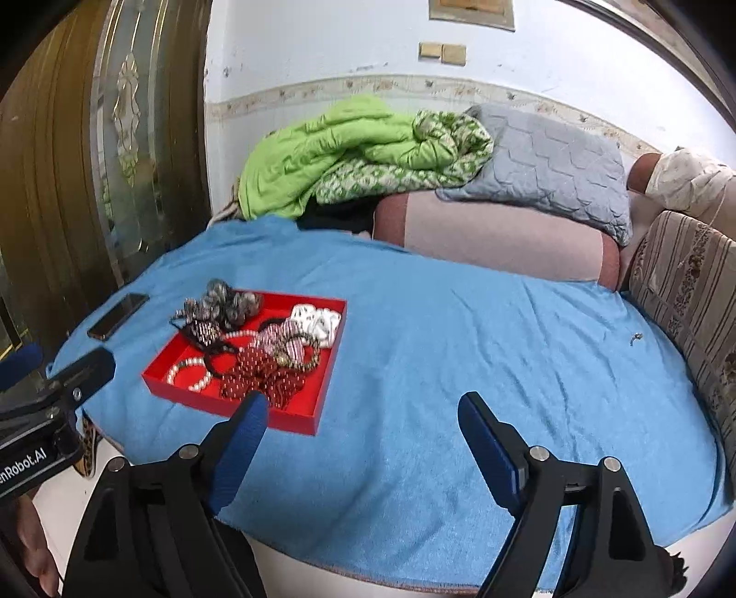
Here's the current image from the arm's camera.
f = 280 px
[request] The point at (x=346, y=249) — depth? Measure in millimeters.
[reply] The camera is 730 millimeters from the point at (x=346, y=249).
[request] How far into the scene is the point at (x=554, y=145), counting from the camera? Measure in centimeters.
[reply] Close to 59.7 centimeters.
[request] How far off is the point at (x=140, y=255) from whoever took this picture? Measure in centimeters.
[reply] Approximately 84.1 centimeters.
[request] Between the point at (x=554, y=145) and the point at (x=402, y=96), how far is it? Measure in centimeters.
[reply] approx 55.1 centimeters
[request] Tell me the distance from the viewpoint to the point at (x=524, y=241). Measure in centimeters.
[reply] Looks like 66.9 centimeters.
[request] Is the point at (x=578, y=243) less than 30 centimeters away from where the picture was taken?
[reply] No.
